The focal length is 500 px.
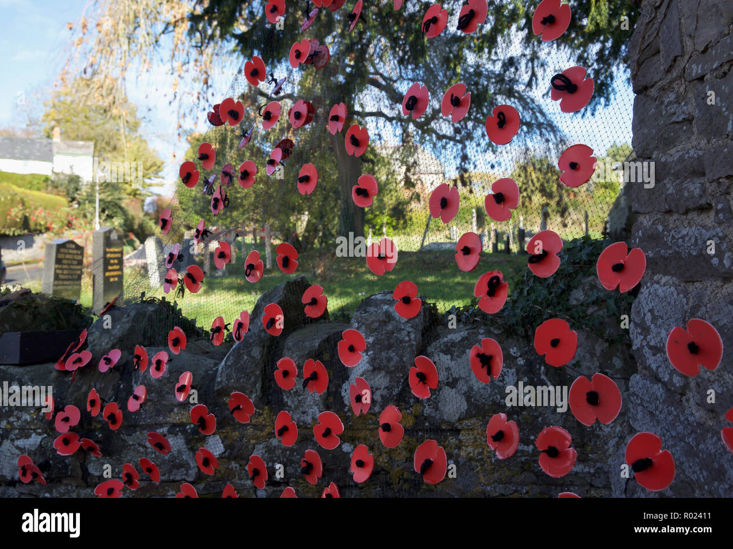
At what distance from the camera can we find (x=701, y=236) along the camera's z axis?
1.70 metres

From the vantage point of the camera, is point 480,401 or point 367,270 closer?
point 480,401

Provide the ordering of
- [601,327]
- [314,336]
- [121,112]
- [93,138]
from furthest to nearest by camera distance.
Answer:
1. [93,138]
2. [121,112]
3. [314,336]
4. [601,327]

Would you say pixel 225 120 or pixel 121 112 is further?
pixel 121 112

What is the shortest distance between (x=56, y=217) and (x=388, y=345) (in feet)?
72.8

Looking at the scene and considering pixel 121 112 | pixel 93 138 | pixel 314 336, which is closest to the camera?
pixel 314 336

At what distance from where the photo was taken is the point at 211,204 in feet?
10.2

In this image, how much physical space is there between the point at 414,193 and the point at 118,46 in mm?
5100

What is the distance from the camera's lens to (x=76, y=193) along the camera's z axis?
906 inches

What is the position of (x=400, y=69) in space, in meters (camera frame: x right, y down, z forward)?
(0.19, -1.10, 2.71)

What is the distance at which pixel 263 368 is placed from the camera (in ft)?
9.09

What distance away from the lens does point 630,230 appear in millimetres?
2730

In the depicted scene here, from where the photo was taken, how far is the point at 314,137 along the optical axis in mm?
2899

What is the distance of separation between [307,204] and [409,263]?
0.73m

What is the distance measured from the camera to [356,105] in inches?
110

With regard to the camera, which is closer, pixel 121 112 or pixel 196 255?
pixel 196 255

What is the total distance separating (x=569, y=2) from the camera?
256 centimetres

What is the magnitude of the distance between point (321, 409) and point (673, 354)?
1619mm

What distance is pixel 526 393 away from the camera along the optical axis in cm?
235

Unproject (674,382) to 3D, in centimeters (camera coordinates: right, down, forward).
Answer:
(111, 39, 182)

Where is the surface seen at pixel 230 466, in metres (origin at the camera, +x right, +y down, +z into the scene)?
(-0.76, 1.07, 2.81)

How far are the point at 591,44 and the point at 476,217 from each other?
1063 millimetres
